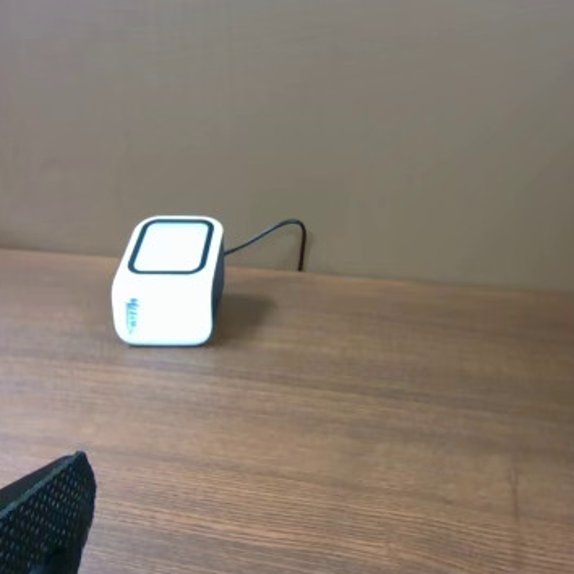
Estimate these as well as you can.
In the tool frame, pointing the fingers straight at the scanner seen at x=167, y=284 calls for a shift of 6.4 inches to the left and 4.7 inches down.
